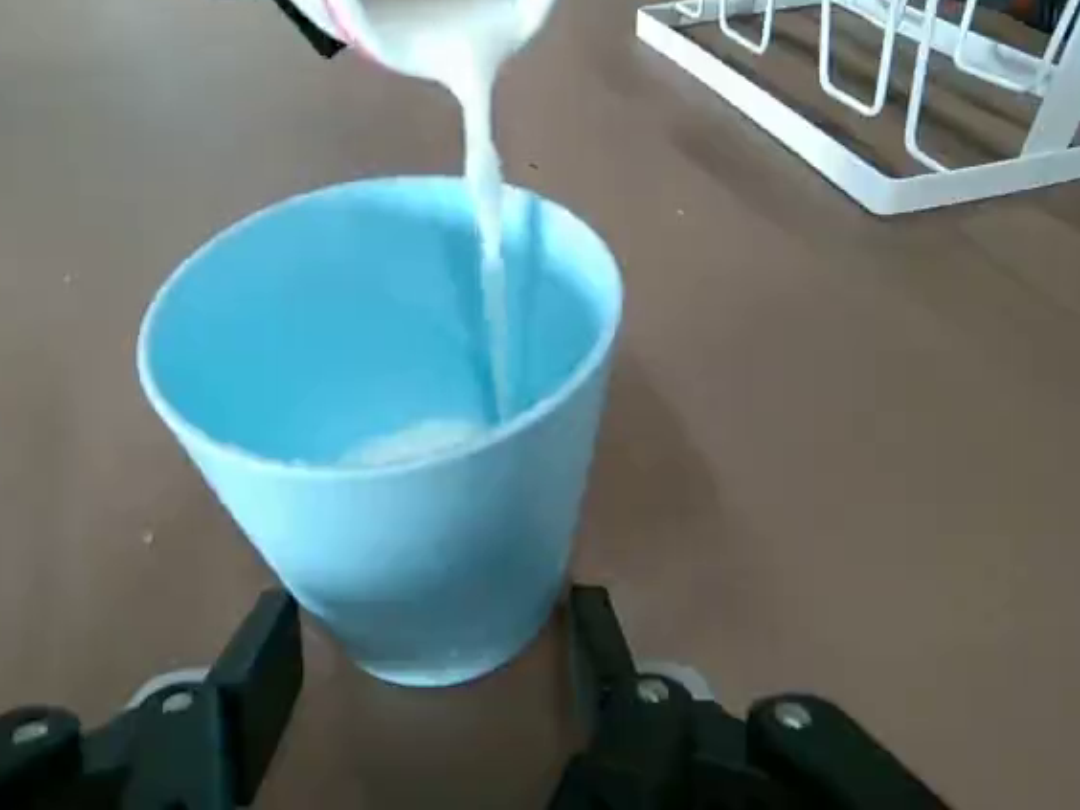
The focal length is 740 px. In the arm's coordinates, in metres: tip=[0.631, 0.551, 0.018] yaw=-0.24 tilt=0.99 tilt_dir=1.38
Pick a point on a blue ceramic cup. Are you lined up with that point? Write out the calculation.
Blue ceramic cup: at (383, 447)
Spot straight below the gripper: (444, 638)
Offset right in the picture ≈ -0.013 m
Offset up in the picture ≈ 0.036 m
Picture right, in the arm's axes = (cos(yaw), sin(yaw)) = (cos(-0.24), sin(-0.24)) = (0.971, -0.238)
Picture up, in the arm's axes = (-sin(yaw), cos(yaw)) = (0.238, 0.971)
Move = offset right × picture right + offset up × picture up = -0.013 × (0.971, -0.238) + 0.036 × (0.238, 0.971) = (-0.004, 0.038) m
New position = tip + move = (0.631, 0.551) + (-0.004, 0.038) = (0.627, 0.589) m
Distance to move = √((-0.004)² + 0.038²) = 0.038 m
Lined up (within 0.02 m)? 0.038 ≥ 0.02, so no
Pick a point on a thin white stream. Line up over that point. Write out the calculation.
Thin white stream: at (481, 217)
Spot straight below the gripper: (444, 638)
Offset right in the picture ≈ 0.015 m
Offset up in the picture ≈ 0.031 m
Picture right, in the arm's axes = (cos(yaw), sin(yaw)) = (cos(-0.24), sin(-0.24)) = (0.971, -0.238)
Picture up, in the arm's axes = (-sin(yaw), cos(yaw)) = (0.238, 0.971)
Move = offset right × picture right + offset up × picture up = 0.015 × (0.971, -0.238) + 0.031 × (0.238, 0.971) = (0.022, 0.027) m
New position = tip + move = (0.631, 0.551) + (0.022, 0.027) = (0.653, 0.578) m
Distance to move = √(0.022² + 0.027²) = 0.035 m
Lined up before the move (within 0.02 m)? 0.035 ≥ 0.02, so no
